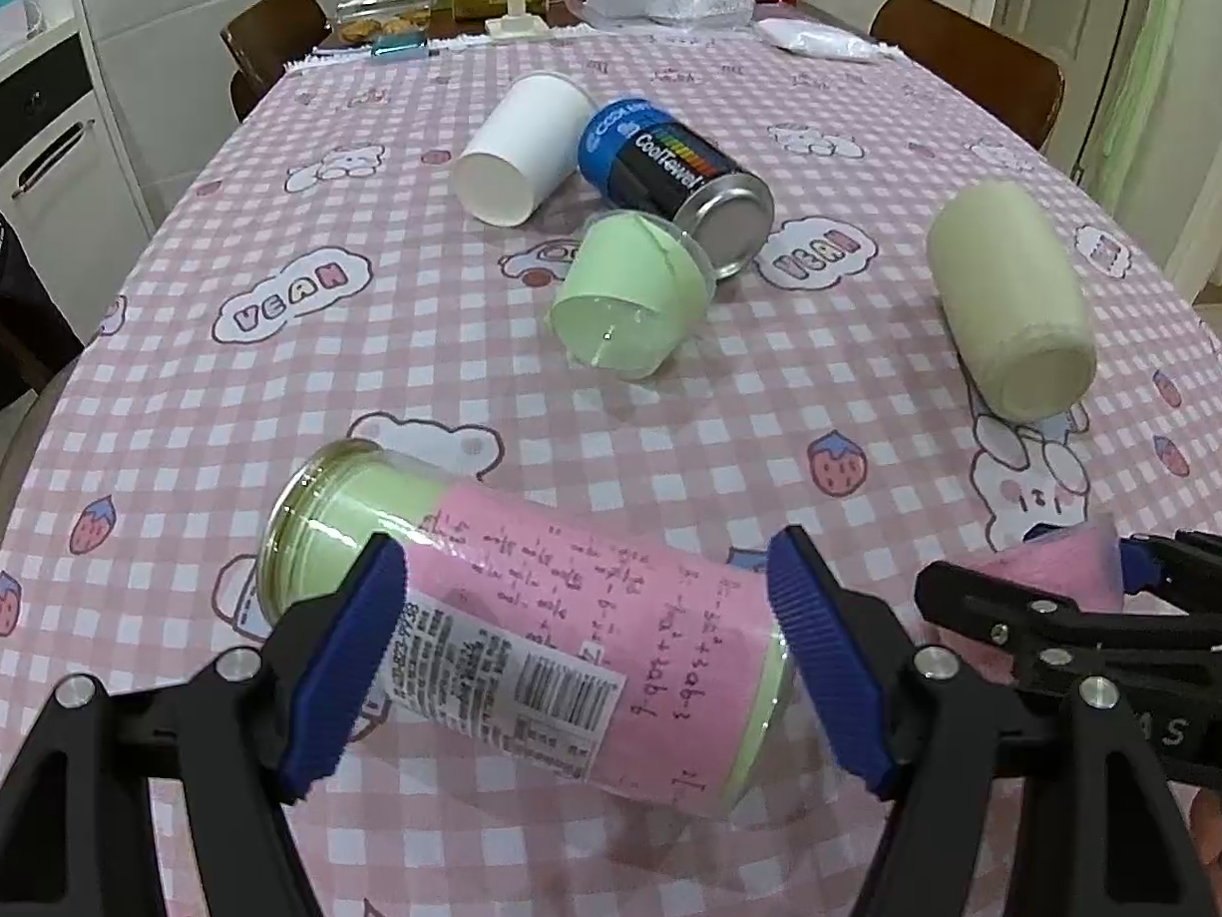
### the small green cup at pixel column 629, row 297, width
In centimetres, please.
around 5.7 cm

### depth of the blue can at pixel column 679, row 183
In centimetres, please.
around 27.3 cm

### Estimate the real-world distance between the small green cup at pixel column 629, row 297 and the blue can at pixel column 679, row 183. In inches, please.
around 3.1 in

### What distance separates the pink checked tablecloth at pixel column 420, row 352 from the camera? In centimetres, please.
around 27.7 cm

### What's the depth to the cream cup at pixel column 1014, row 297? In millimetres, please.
around 218 mm

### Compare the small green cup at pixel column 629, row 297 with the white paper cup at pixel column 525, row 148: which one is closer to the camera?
the small green cup

